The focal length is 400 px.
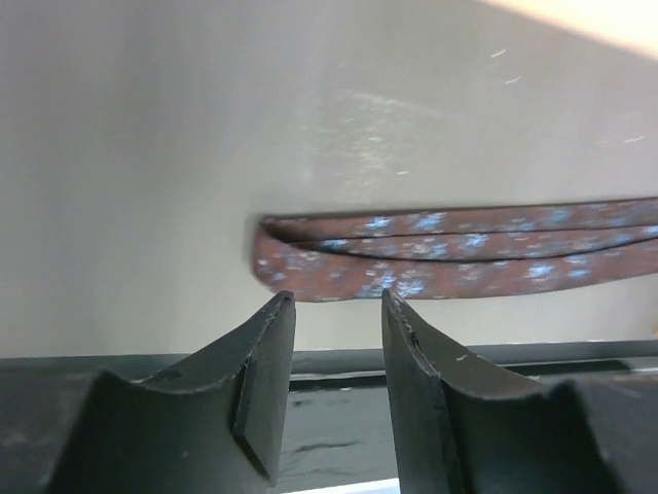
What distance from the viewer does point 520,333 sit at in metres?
0.370

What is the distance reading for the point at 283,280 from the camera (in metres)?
0.244

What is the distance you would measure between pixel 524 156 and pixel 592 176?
0.073 m

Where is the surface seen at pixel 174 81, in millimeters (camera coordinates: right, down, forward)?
(-83, -86, 206)

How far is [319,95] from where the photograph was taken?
0.230 metres

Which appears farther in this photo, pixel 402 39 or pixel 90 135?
pixel 402 39

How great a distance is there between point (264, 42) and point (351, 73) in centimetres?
5.1

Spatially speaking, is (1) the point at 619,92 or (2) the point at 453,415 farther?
(1) the point at 619,92

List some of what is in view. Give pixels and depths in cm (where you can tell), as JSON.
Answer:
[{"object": "tie", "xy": [452, 251]}, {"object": "grey desk", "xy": [154, 154], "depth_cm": 21.8}]

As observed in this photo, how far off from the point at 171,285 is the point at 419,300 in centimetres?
18.3

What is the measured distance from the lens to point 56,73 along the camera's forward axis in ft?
0.624

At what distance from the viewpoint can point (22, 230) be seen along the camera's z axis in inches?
8.43

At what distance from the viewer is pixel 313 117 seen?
0.768 feet

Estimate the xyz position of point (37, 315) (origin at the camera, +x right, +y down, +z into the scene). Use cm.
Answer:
(-17.6, 4.0, 23.6)

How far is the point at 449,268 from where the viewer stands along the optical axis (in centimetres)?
30.7

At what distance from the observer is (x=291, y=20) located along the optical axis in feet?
0.688

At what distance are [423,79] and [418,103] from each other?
0.045 ft

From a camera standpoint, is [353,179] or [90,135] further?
[353,179]
